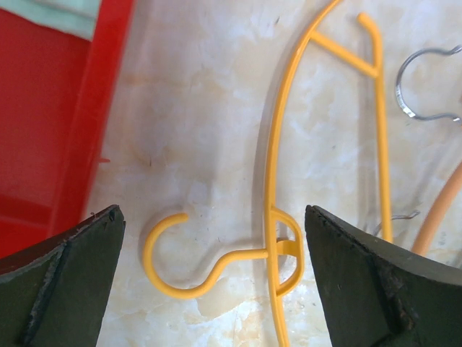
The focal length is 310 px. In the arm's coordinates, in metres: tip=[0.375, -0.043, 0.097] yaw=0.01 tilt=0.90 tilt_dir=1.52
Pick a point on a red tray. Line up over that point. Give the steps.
Red tray: at (9, 81)
Where the gripper would land: (205, 203)
Gap right in the picture ≈ -0.133 m
Gap up in the picture ≈ 0.083 m
Picture right, in the arm's axes = (cos(yaw), sin(yaw)) = (cos(0.01), sin(0.01)) = (1.000, 0.010)
Picture up, in the arm's axes = (-sin(yaw), cos(yaw)) = (-0.010, 1.000)
Move = gap right × picture right + gap up × picture up = -0.133 × (1.000, 0.010) + 0.083 × (-0.010, 1.000) = (-0.134, 0.082) m
Goal = tip + move = (0.375, -0.043) + (-0.134, 0.082) = (0.241, 0.039) m
Distance to move = √((-0.134)² + 0.082²) = 0.157 m
Lined up to begin with (within 0.02 m)? 0.157 ≥ 0.02, so no
